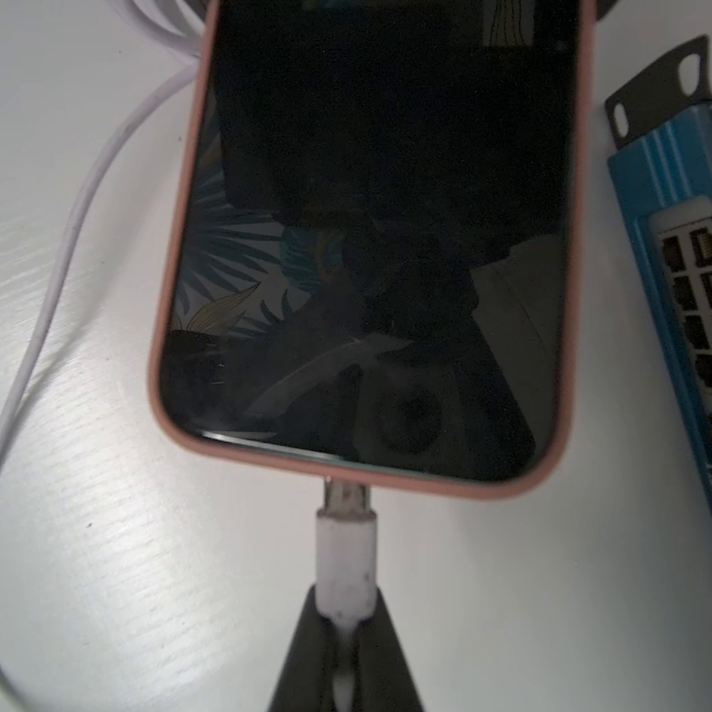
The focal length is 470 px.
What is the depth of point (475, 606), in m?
0.181
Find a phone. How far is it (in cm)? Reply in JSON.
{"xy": [364, 335], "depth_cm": 7.4}
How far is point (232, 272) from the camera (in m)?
0.076
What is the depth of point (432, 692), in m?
0.180
